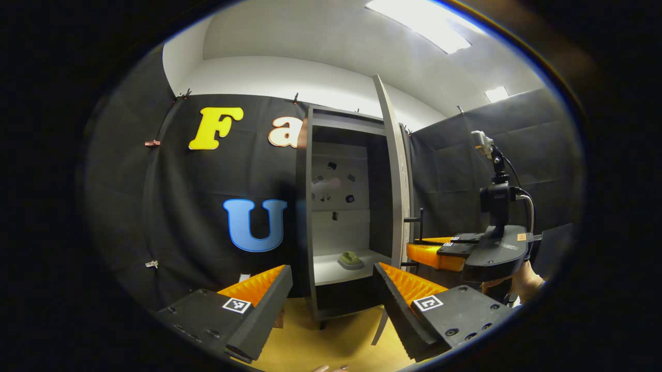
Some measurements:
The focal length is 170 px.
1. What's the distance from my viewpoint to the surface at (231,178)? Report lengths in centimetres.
77.4 cm
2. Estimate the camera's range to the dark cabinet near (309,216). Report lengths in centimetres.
44.9 cm
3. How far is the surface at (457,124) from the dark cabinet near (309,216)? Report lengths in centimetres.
146.4 cm
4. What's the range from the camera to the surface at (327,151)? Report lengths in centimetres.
82.7 cm
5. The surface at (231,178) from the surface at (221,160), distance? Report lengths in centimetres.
13.1 cm
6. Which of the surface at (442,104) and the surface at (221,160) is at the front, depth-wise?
the surface at (221,160)
